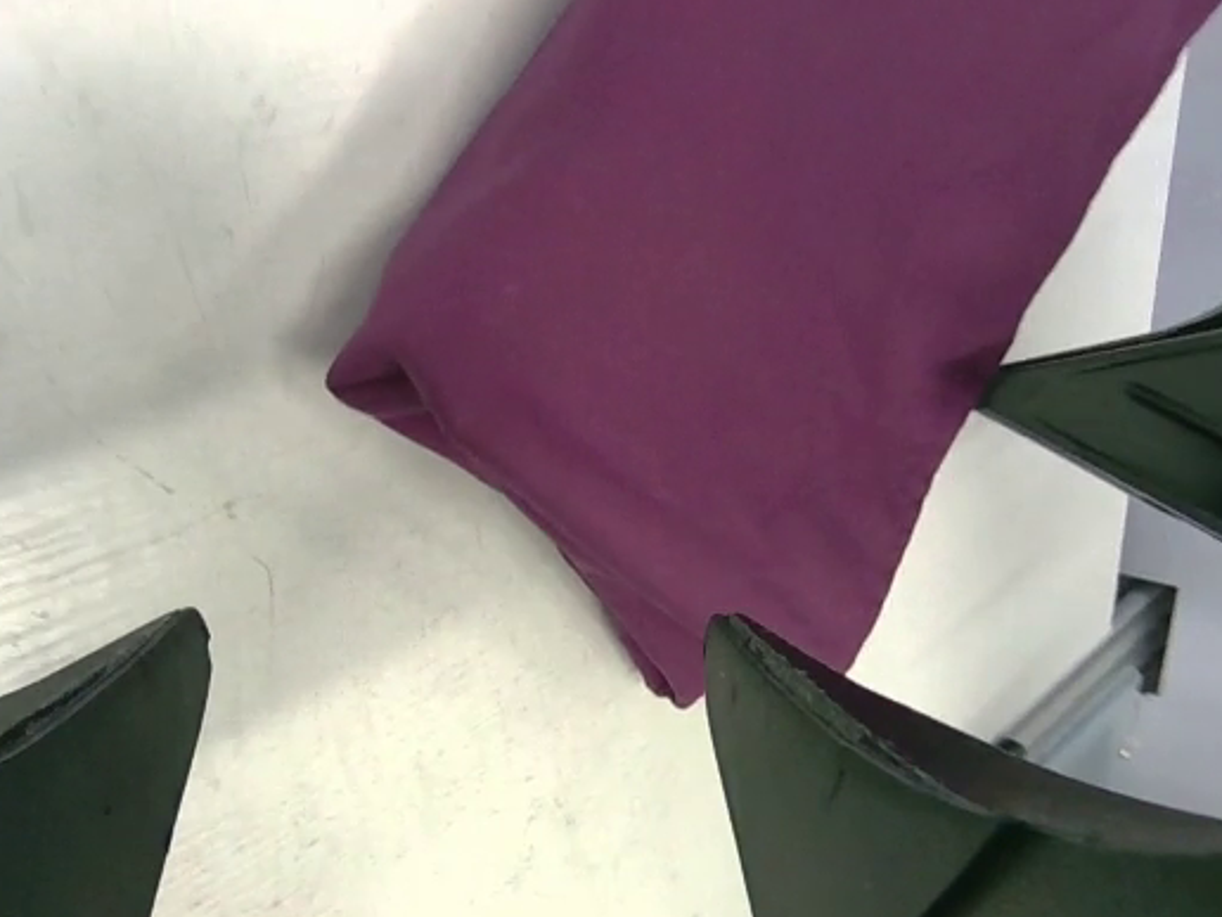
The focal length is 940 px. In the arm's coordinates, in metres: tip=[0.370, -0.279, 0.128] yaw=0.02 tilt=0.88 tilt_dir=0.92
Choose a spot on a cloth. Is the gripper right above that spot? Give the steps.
Cloth: at (709, 297)
Going straight down, the gripper lands at: (222, 507)
Error right in the picture ≈ 0.117 m
Error up in the picture ≈ 0.052 m
Picture right, in the arm's axes = (cos(yaw), sin(yaw)) = (cos(0.02), sin(0.02)) = (1.000, 0.020)
Picture up, in the arm's axes = (-sin(yaw), cos(yaw)) = (-0.020, 1.000)
Move = error right × picture right + error up × picture up = 0.117 × (1.000, 0.020) + 0.052 × (-0.020, 1.000) = (0.116, 0.054) m
Target = tip + move = (0.370, -0.279) + (0.116, 0.054) = (0.486, -0.225) m
Length of the move = √(0.116² + 0.054²) = 0.128 m
Lined up (within 0.02 m)? 0.128 ≥ 0.02, so no
